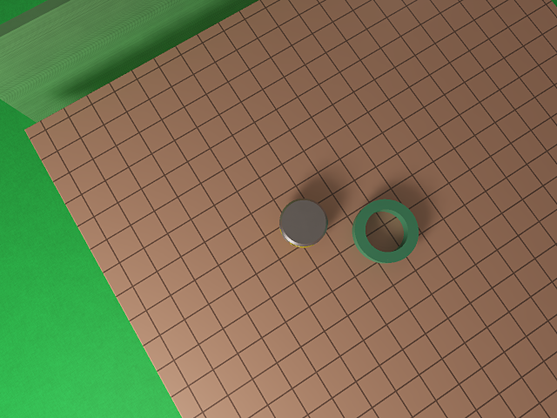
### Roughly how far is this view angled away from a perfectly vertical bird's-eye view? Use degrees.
~10°

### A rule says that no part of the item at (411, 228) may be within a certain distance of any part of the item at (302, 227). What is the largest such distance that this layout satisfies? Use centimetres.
~4.8 cm

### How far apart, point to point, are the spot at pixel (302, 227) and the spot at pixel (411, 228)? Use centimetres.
~19.3 cm

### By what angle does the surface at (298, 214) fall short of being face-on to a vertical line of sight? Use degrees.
~0°

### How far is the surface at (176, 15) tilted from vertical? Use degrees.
~0°

